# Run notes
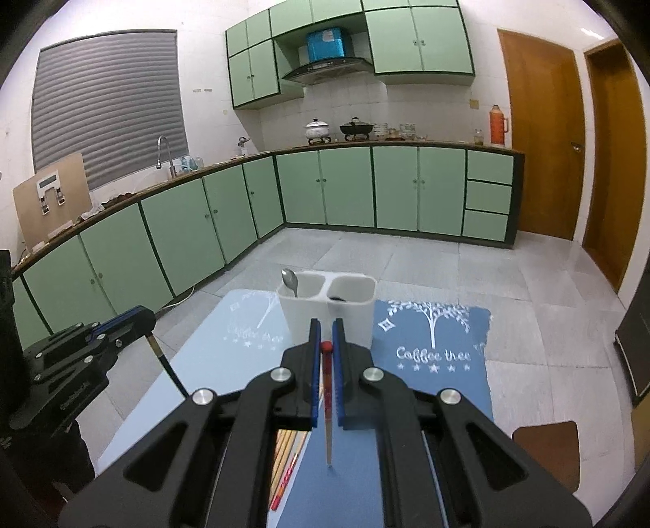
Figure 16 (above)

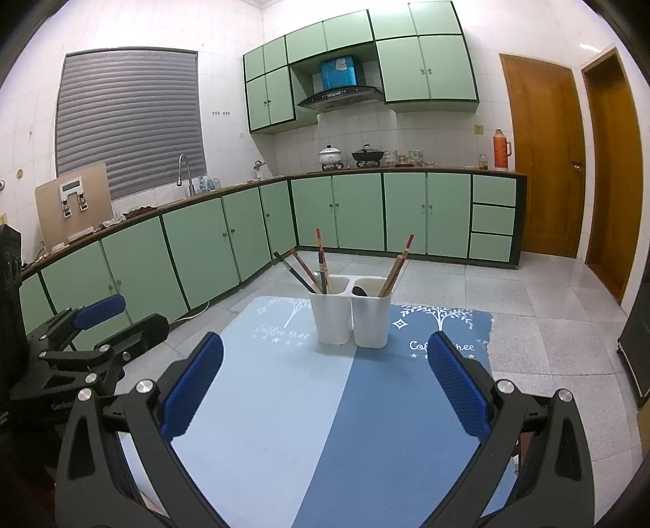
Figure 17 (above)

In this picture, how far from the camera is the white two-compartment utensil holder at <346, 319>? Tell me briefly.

460 mm, roughly.

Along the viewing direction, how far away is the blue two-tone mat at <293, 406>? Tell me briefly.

It's about 352 mm away.

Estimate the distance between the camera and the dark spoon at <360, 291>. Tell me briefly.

The depth is 423 mm.

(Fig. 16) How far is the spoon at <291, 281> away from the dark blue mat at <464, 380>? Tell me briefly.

They're about 331 mm apart.

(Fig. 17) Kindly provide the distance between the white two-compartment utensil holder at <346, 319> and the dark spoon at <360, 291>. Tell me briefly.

72 mm

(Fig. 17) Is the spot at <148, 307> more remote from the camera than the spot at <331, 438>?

Yes

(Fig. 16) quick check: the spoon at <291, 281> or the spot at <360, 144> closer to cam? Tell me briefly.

The spoon at <291, 281>, by the look of it.

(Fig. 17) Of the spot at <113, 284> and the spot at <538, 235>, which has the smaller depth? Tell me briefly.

It looks like the spot at <113, 284> is nearer.

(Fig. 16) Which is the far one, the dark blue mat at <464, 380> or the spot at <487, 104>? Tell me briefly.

My answer is the spot at <487, 104>.

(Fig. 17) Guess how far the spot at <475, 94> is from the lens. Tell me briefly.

Maybe 1325 mm.

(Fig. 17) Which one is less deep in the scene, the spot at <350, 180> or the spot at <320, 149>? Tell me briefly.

It looks like the spot at <350, 180> is nearer.

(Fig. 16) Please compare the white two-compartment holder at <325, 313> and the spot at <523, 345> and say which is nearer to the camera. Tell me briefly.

The white two-compartment holder at <325, 313> is the nearer one.

